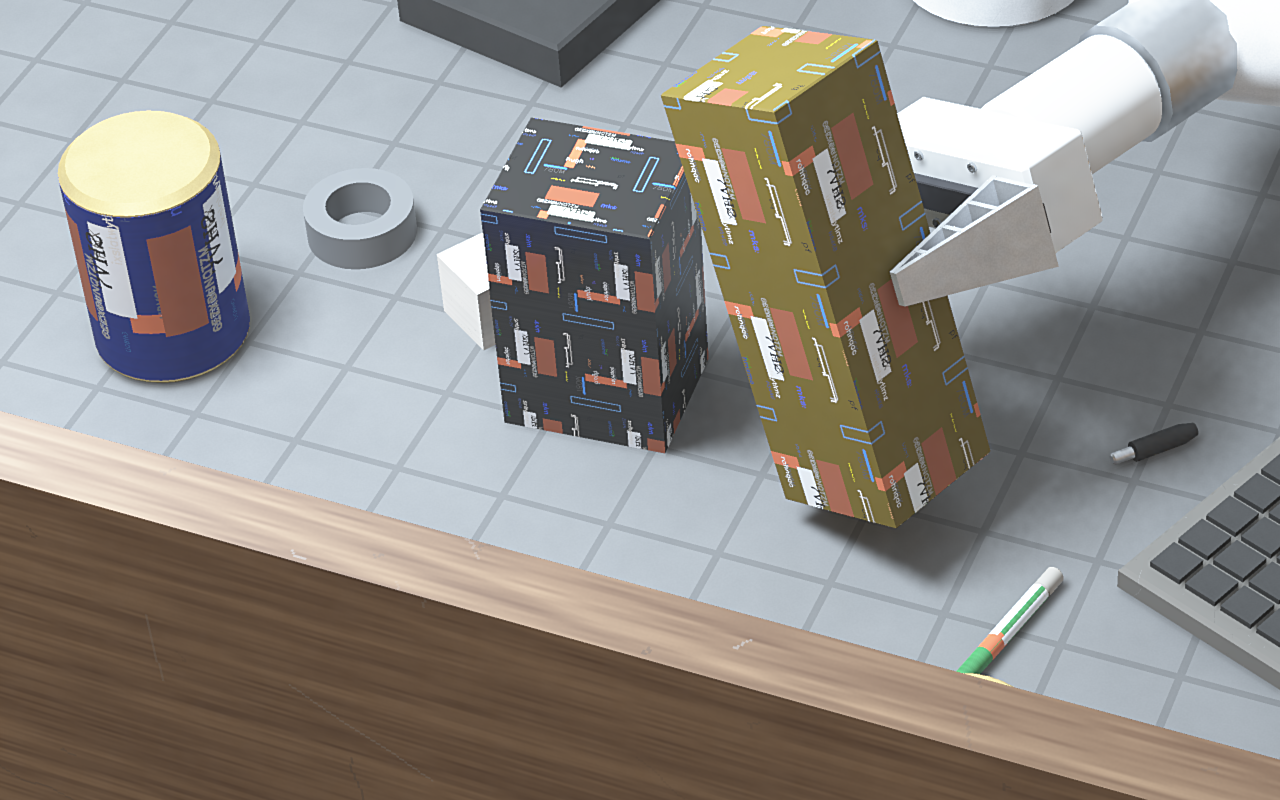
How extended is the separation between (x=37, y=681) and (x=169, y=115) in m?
0.754

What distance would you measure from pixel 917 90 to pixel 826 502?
0.324m

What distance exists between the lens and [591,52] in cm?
175.7

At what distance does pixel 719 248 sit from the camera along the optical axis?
1.442 m

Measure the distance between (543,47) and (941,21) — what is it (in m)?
0.209

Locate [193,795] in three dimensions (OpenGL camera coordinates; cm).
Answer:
(-11.2, -9.9, -85.4)

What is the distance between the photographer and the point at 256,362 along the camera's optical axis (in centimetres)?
161.0

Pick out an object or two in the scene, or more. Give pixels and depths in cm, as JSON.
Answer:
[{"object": "plug", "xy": [1156, 443], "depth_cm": 152.5}]

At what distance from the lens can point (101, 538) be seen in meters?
0.797

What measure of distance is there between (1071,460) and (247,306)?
39.6 centimetres

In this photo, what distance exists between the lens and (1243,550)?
1463 millimetres

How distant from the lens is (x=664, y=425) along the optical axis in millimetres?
1538

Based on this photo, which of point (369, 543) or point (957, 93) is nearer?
point (369, 543)

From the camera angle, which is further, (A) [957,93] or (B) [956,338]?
(A) [957,93]

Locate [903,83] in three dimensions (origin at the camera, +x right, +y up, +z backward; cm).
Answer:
(13.4, 16.1, -173.5)

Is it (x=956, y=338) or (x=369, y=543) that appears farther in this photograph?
(x=956, y=338)

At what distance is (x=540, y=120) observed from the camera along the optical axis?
1.522 m

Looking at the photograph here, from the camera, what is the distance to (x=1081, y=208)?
57.69 inches
